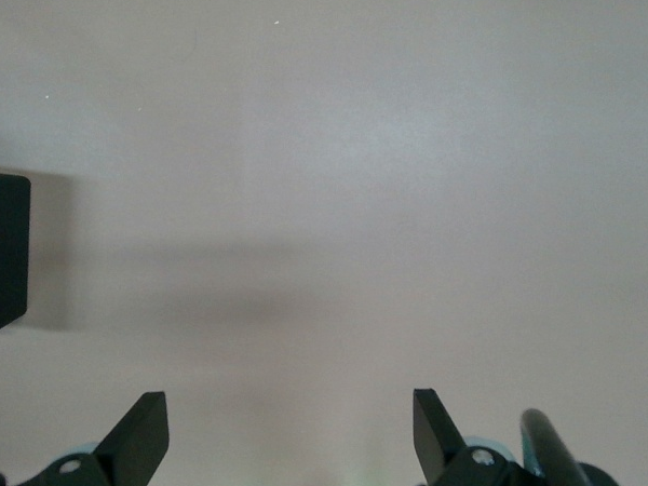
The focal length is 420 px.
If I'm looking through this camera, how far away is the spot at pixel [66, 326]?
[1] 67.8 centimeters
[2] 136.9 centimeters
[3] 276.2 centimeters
[1]
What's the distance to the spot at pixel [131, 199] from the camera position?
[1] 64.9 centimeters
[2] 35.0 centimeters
[1]
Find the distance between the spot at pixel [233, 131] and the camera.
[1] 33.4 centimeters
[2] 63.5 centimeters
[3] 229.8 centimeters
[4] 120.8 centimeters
[2]
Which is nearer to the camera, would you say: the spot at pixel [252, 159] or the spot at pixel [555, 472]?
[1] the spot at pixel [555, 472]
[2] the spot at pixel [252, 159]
[1]
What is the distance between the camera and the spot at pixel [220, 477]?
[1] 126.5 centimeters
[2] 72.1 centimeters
[2]
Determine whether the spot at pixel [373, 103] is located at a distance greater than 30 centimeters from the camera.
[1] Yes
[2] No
[1]
